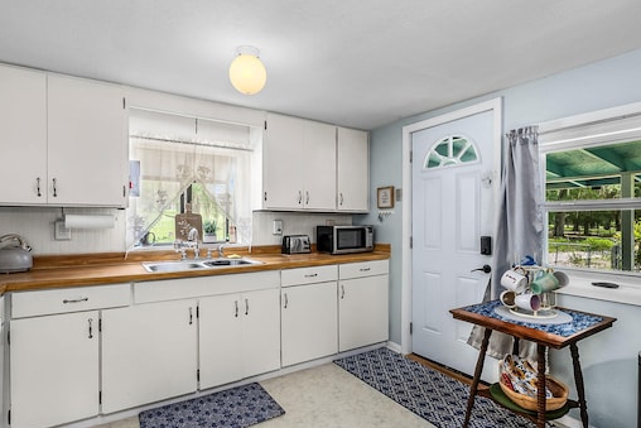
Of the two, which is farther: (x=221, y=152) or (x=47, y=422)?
(x=221, y=152)

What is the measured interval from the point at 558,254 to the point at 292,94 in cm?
227

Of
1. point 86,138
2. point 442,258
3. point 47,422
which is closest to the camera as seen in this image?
point 47,422

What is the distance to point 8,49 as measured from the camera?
2.16m

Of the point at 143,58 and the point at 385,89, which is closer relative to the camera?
the point at 143,58

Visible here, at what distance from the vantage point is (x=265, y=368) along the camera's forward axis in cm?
283

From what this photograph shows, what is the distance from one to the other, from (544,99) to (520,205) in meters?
0.75

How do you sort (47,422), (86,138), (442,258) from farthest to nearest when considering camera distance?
(442,258)
(86,138)
(47,422)

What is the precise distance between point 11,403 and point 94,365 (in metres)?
0.41

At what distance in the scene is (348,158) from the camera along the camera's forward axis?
12.4 feet

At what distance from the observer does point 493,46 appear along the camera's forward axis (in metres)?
2.03

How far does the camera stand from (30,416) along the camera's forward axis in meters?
2.06

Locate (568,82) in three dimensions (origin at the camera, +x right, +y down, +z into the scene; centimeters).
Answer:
(163, -86, 230)

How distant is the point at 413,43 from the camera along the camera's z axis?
79.8 inches

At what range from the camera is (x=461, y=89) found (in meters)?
2.69

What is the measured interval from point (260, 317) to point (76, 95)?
6.69ft

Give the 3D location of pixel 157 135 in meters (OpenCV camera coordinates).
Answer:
(-1.33, -0.63, 2.96)

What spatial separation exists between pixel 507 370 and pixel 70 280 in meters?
2.67

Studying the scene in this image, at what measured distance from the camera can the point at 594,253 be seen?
2212 mm

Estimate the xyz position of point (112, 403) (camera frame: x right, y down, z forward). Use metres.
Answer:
(-1.32, 1.21, 2.26)

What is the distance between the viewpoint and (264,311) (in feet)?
9.30

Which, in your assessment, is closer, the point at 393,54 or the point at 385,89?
the point at 393,54

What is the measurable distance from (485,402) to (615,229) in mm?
1447
